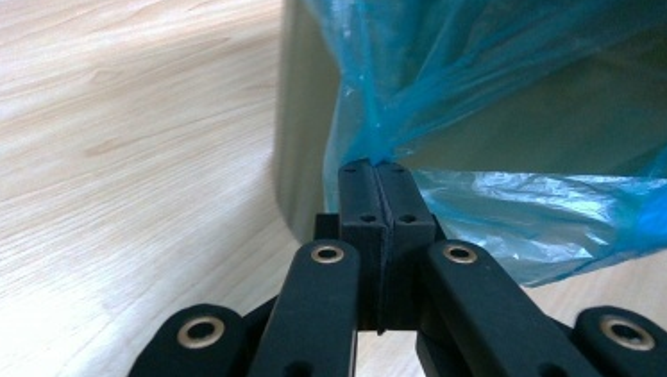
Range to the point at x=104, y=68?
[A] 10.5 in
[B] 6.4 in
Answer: [A]
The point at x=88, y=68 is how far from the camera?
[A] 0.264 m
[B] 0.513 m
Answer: [A]
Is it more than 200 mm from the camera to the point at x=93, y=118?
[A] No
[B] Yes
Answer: [B]
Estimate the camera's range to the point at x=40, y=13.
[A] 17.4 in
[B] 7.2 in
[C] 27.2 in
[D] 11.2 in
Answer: [D]
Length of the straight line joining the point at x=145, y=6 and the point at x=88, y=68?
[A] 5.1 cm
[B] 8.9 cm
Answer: [B]
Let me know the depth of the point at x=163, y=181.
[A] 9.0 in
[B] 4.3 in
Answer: [A]
